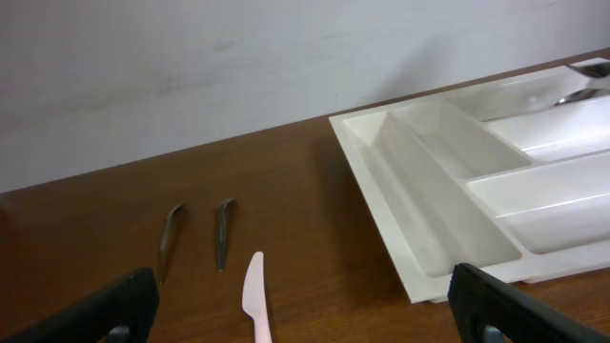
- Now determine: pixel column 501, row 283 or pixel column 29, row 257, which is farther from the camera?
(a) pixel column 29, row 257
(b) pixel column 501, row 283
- (a) pixel column 29, row 257
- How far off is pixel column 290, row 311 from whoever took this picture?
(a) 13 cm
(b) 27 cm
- (b) 27 cm
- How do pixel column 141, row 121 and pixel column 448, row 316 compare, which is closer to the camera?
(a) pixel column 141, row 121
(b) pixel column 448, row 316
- (b) pixel column 448, row 316
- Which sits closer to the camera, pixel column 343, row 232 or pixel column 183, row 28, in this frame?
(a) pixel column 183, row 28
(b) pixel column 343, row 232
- (b) pixel column 343, row 232
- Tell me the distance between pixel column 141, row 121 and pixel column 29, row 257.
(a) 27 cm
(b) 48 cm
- (a) 27 cm
